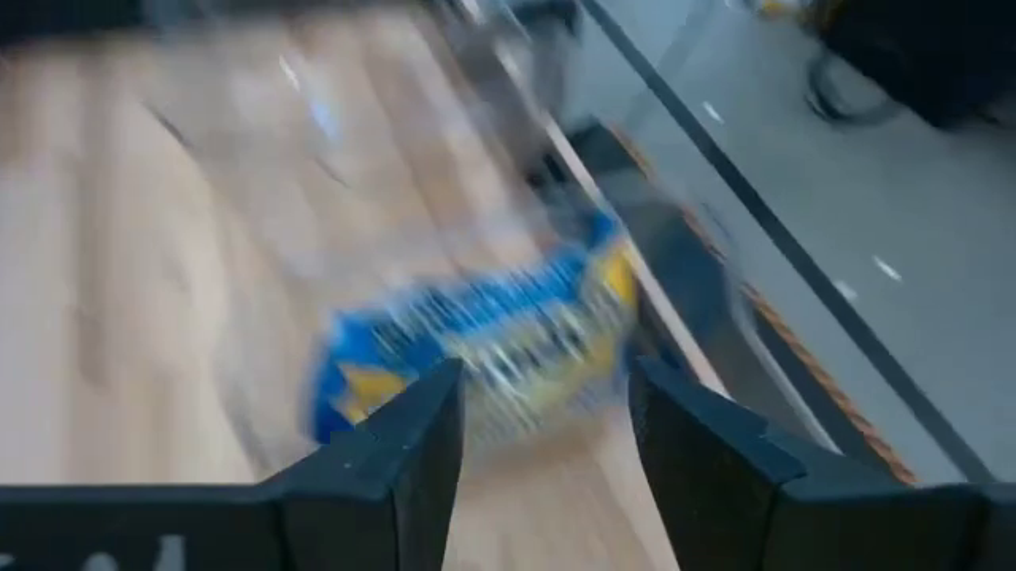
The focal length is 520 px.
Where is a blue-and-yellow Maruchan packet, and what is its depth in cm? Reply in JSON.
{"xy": [534, 322], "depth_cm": 16.0}
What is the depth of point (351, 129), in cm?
33.7
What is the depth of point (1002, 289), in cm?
139.1
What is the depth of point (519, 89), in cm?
35.6
